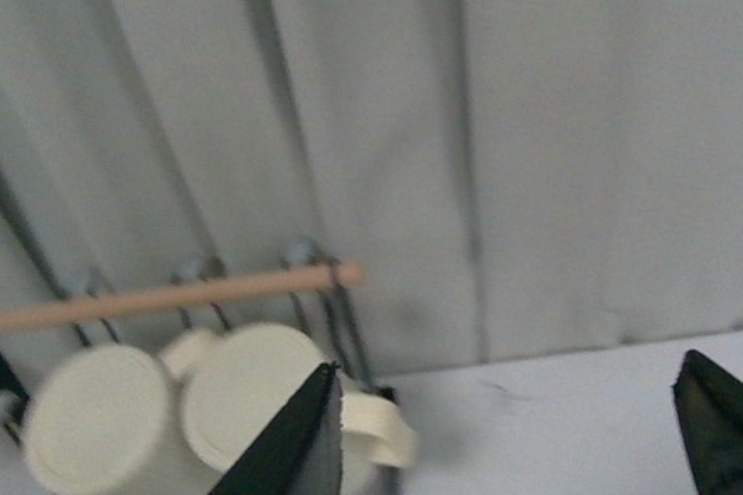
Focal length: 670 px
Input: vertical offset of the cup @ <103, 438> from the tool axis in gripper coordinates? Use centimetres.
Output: It's 17.8 cm down in the gripper's frame.
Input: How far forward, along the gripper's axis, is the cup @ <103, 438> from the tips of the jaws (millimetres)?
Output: Around 145 mm forward.
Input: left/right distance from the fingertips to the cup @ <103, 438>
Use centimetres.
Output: Maybe 16.0 cm to the left.
